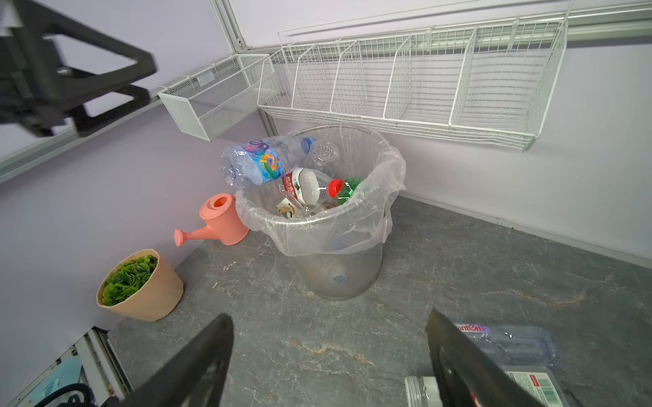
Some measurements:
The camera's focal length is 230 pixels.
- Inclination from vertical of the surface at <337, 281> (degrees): 2
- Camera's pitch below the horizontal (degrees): 43
